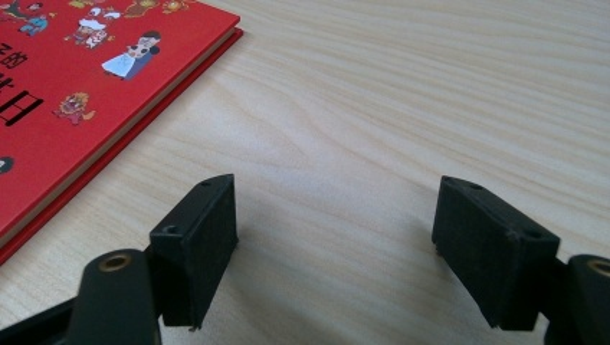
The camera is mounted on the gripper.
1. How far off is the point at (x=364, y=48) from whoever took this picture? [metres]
Approx. 0.156 metres
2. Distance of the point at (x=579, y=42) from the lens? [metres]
Approx. 0.158 metres
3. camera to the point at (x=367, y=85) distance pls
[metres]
Approx. 0.143 metres
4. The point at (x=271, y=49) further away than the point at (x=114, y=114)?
Yes
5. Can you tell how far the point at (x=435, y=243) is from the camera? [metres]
Approx. 0.105 metres
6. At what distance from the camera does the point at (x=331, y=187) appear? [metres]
Approx. 0.116 metres
